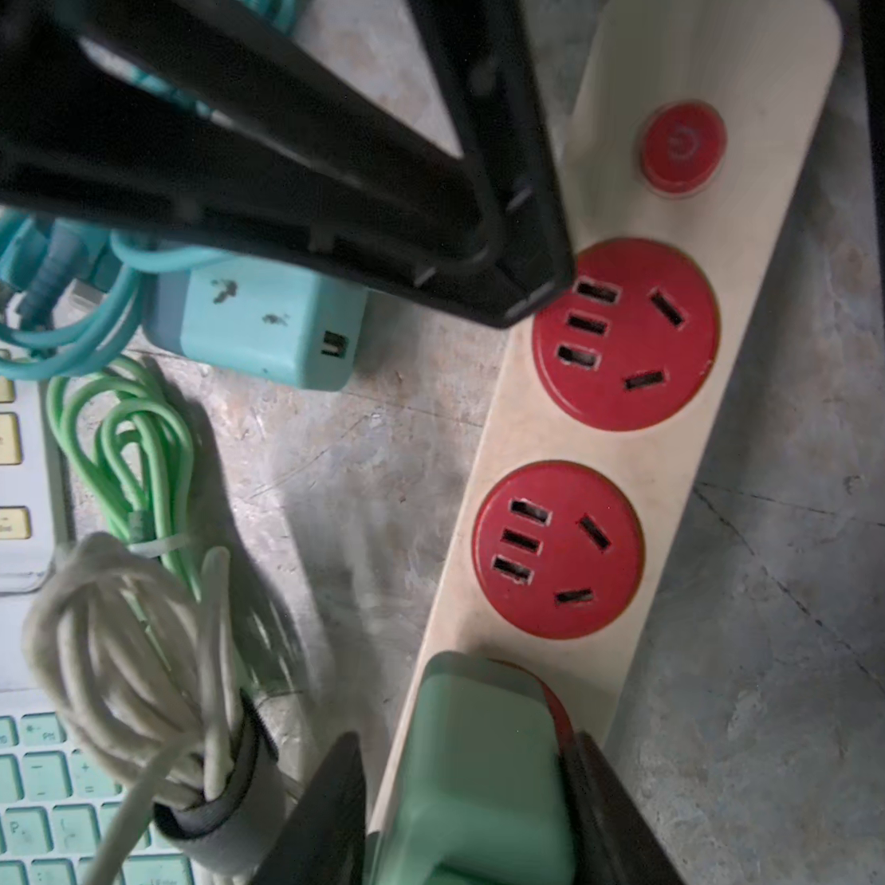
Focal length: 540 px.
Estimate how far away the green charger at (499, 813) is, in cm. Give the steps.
Actual size ≈ 2.5 cm
Opposite edges: (396, 796), (571, 825)
Size in the image = √((571 - 396)² + (825 - 796)²) = 177 px
Depth = focal length · actual size / size in the image = 540 · 2.5 / 177 = 7.6 cm
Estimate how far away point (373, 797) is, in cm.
16.1
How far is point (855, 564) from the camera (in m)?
0.142
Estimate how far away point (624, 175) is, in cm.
11.1
